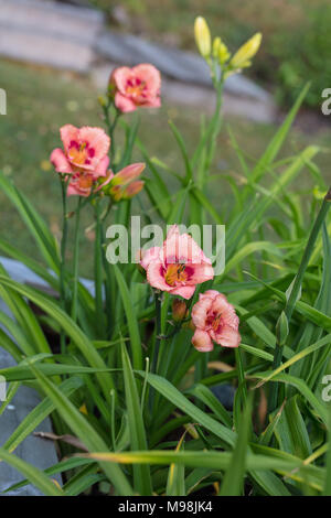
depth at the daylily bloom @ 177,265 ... 39.2 inches
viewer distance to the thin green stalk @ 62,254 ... 46.5 inches
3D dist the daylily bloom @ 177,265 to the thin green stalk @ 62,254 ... 9.3 inches
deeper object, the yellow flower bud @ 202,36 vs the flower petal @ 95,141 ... the yellow flower bud
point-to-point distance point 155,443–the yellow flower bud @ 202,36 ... 24.7 inches
